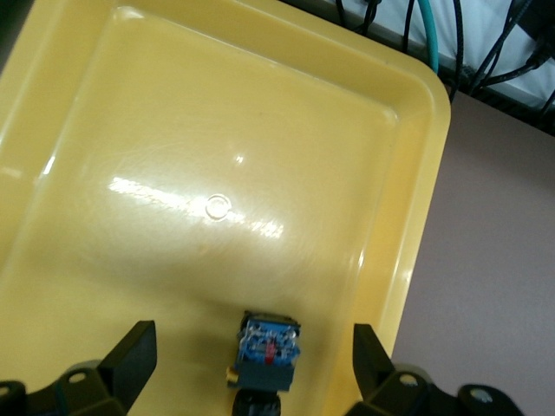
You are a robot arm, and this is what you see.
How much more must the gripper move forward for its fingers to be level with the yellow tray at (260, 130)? about 0.084 m
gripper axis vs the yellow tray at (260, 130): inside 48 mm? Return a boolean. false
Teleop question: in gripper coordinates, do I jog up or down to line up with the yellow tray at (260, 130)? up
